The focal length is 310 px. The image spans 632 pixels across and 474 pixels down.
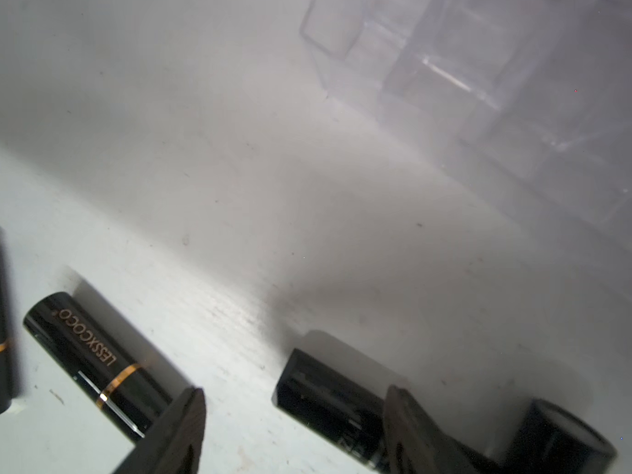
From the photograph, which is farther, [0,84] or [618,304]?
[0,84]

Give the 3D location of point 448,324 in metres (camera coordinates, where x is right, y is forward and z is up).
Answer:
(0.046, 0.114, -0.029)

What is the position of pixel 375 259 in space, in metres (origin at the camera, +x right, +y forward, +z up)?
(0.021, 0.115, -0.008)

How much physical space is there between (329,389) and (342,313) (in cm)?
2.5

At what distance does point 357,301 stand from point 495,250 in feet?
0.160

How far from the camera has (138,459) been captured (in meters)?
0.064

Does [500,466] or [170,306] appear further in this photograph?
[170,306]

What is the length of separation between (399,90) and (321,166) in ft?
0.116

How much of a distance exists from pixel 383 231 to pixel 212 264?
0.069 meters

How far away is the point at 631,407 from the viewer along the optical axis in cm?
10.8

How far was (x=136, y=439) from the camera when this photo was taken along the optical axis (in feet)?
0.390

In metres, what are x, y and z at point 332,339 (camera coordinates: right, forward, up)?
(0.006, 0.121, -0.037)

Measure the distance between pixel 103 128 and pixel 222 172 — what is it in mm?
60

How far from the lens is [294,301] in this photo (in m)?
0.122

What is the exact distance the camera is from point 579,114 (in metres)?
0.101

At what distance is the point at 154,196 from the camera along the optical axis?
4.95 inches

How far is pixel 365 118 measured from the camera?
110mm

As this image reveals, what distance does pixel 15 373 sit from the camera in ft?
0.493

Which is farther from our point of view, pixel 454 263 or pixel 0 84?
pixel 0 84

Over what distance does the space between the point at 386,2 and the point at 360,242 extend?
3.04 inches

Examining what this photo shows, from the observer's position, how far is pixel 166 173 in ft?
0.406
